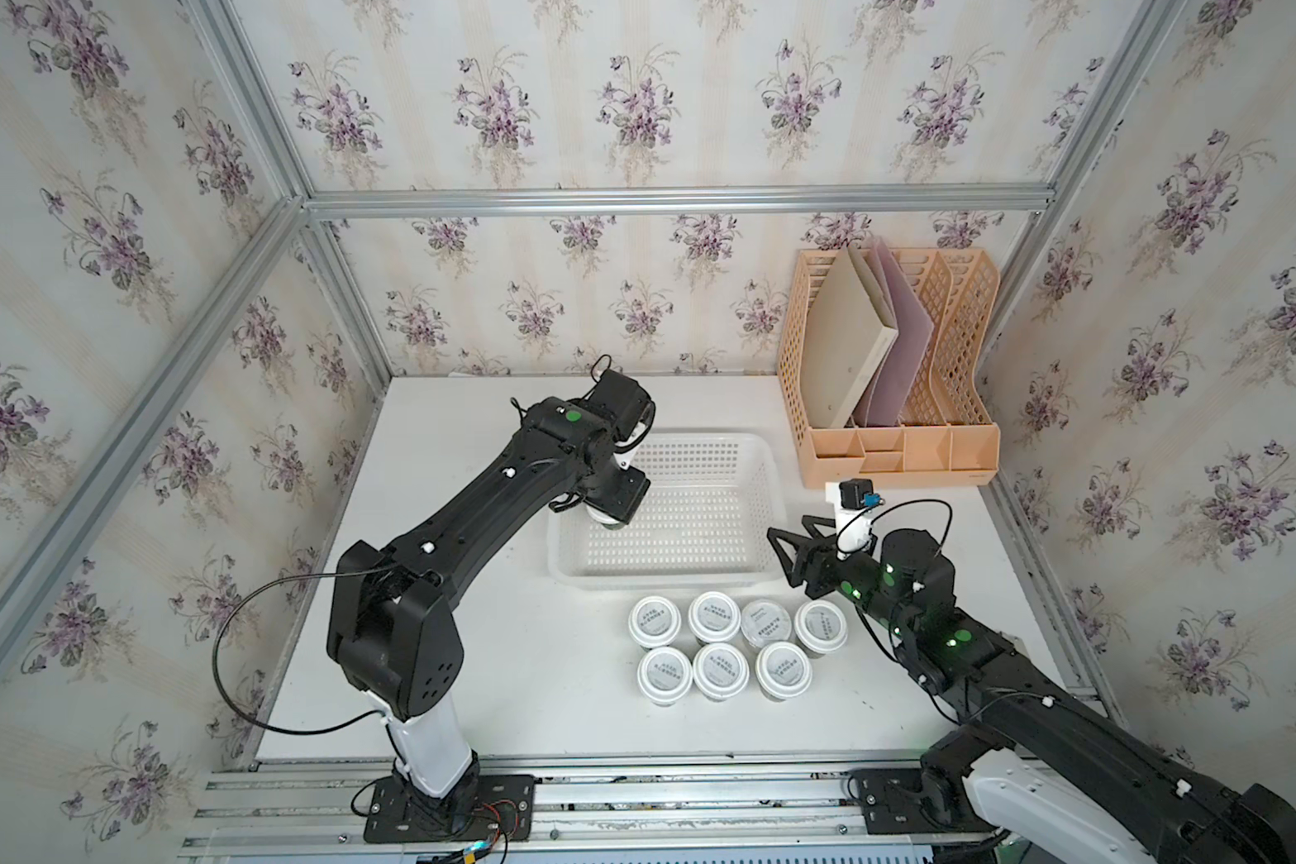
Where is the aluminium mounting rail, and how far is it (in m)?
(985, 813), 0.623 m
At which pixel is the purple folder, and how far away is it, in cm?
(883, 397), 105.4 cm
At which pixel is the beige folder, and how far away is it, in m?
(850, 309), 0.959 m
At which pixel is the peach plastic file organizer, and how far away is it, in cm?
(879, 350), 90.1 cm
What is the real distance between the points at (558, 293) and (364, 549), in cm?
75.3
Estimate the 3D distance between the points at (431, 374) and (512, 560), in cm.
48.8
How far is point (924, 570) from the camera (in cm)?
57.8
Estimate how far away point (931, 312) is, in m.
1.082
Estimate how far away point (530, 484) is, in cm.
54.0
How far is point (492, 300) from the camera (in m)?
1.153
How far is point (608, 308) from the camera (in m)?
1.167
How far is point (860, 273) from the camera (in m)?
0.968
